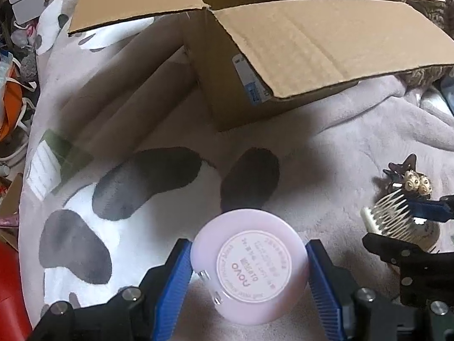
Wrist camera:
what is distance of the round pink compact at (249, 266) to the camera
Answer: Relative to the camera, the round pink compact at (249, 266) sits at a depth of 11 centimetres.
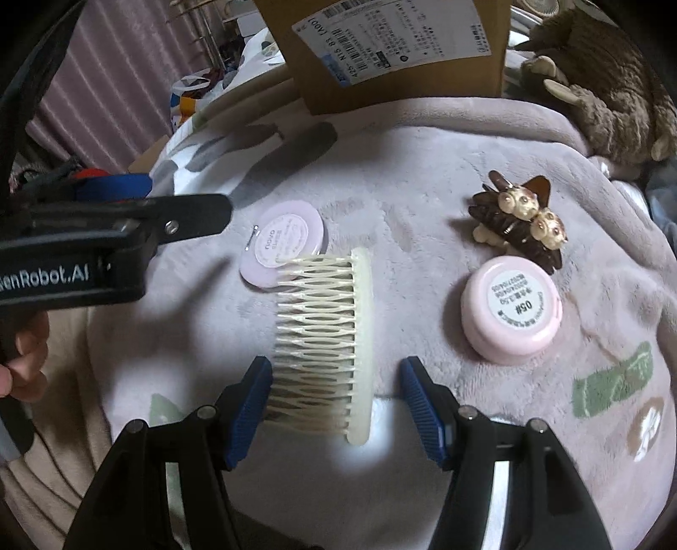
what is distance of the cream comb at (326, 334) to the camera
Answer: Relative to the camera, the cream comb at (326, 334) sits at a depth of 12 centimetres.
